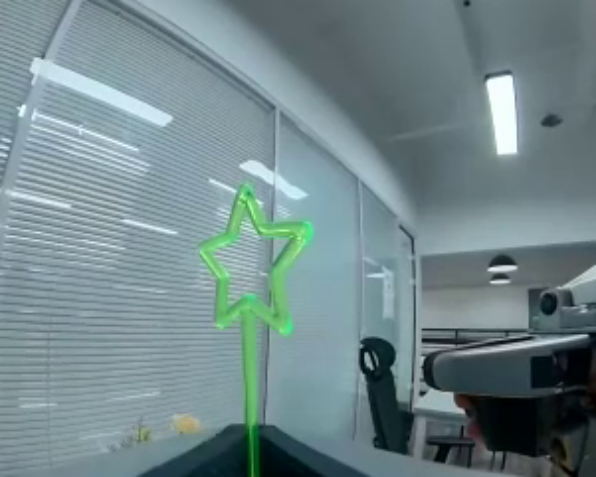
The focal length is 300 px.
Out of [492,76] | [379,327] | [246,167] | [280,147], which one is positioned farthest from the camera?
[379,327]

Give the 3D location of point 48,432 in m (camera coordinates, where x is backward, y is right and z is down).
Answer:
(-0.533, -0.668, 0.519)

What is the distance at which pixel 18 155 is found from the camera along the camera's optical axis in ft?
1.97

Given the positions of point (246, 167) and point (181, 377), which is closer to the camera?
point (181, 377)

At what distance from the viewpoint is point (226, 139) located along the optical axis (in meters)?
1.31

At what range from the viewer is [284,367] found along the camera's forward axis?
1395 millimetres

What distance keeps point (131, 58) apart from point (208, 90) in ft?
1.24

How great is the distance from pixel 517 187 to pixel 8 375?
4.97 m

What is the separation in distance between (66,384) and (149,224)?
572 millimetres

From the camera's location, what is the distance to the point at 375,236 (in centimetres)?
269.2

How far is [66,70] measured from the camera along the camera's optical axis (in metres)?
0.74

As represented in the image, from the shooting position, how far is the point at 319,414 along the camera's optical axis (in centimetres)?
162.2

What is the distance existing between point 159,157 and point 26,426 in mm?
964

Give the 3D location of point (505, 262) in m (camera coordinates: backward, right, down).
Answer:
(-4.706, 3.546, 0.315)

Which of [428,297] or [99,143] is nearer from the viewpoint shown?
[99,143]

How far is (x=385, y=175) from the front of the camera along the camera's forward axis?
317.8 centimetres

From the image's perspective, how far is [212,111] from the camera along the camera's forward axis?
1259 millimetres
